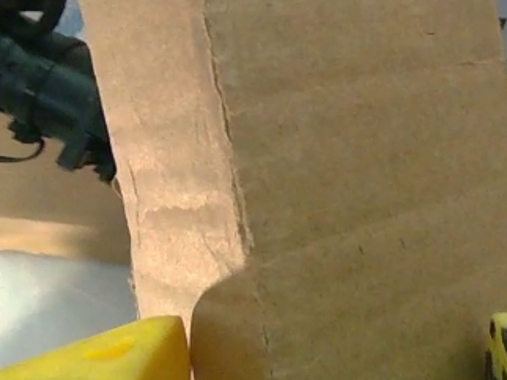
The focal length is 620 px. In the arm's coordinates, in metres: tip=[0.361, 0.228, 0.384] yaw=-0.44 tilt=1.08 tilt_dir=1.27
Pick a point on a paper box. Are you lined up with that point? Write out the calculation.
Paper box: at (318, 130)
Spot straight below the gripper: (334, 347)
Offset right in the image ≈ 0.004 m
Offset up in the image ≈ 0.025 m
Image right, in the arm's axes = (cos(yaw), sin(yaw)) = (cos(-0.44), sin(-0.44)) = (0.905, -0.426)
Image up, in the arm's axes = (-sin(yaw), cos(yaw)) = (0.426, 0.905)
Move = offset right × image right + offset up × image up = 0.004 × (0.905, -0.426) + 0.025 × (0.426, 0.905) = (0.014, 0.021) m
New position = tip + move = (0.361, 0.228) + (0.014, 0.021) = (0.375, 0.249) m
Length of the move = √(0.014² + 0.021²) = 0.025 m
Lined up (within 0.02 m)? 0.025 ≥ 0.02, so no
